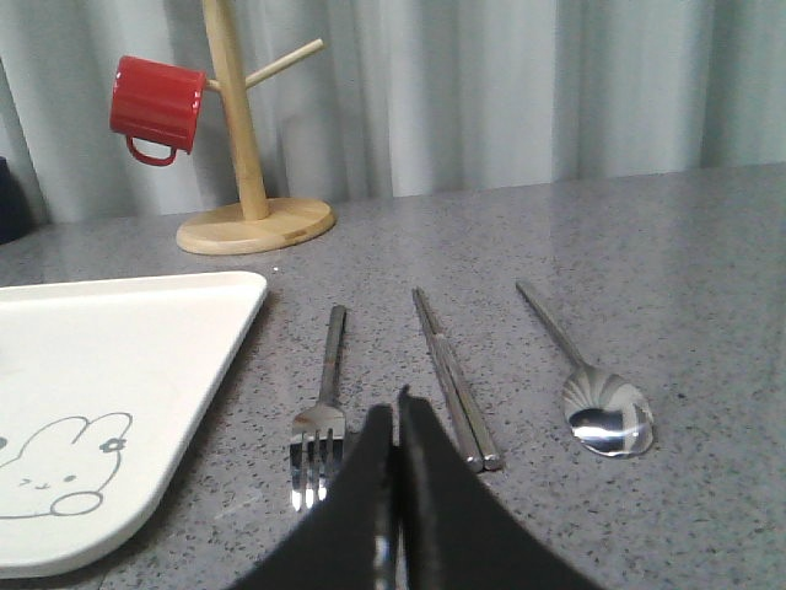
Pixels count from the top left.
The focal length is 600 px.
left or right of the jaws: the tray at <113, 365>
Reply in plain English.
To reach the tray at <113, 365>, the hand has to go left.
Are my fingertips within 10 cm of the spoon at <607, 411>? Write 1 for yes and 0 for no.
0
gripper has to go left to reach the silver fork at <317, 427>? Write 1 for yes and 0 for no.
1
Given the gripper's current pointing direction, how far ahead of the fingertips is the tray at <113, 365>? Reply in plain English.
Along where the gripper points, the separation between its tips and the tray at <113, 365> is 0.22 m.
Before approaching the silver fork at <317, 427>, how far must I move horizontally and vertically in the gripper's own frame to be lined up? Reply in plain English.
The in-plane displacement from the gripper axis to the silver fork at <317, 427> amounts to 0.04 m left and 0.08 m down.
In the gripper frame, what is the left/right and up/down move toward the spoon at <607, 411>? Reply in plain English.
The in-plane displacement from the gripper axis to the spoon at <607, 411> amounts to 0.09 m right and 0.08 m down.
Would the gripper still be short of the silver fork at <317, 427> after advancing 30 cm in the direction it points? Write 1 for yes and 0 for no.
0
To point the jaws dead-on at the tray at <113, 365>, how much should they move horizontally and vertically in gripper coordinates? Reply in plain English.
The sideways and vertical offset from the gripper's axis to the tray at <113, 365> is 0.17 m left and 0.10 m down.
